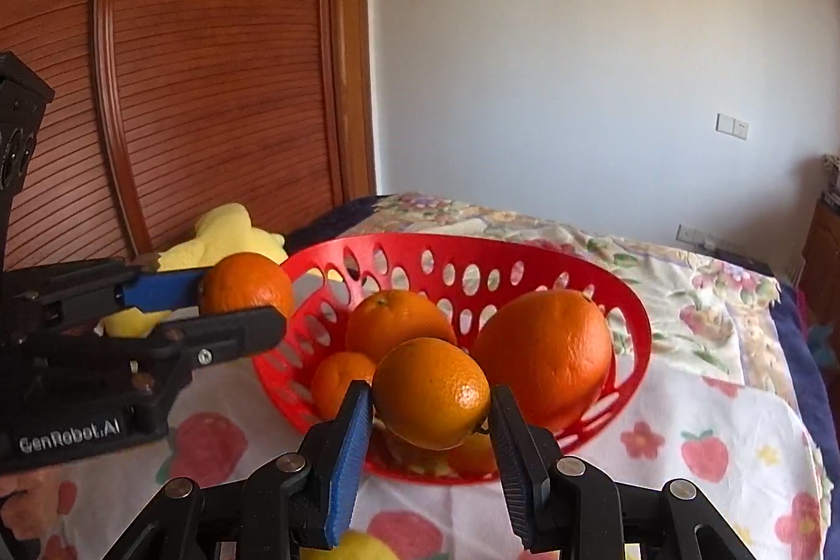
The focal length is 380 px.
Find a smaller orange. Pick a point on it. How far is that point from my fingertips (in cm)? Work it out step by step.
Where the fingertips would meet: pixel (431, 396), depth: about 12.9 cm
Smaller orange: pixel (344, 367), depth: about 21.6 cm
Forward = object depth - fingertip depth = 21.6 - 12.9 = 8.7 cm
Right of the fingertips: about -5.0 cm
Down from the fingertips: about 0.8 cm
Straight-line distance = sqrt(forward^2 + right^2 + down^2) = sqrt(8.7^2 + (-5.0)^2 + 0.8^2) = 10.1 cm
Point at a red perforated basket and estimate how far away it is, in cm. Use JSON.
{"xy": [471, 276], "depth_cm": 34.5}
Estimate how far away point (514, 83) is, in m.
1.690
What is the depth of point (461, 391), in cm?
10.7
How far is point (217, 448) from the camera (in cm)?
24.4
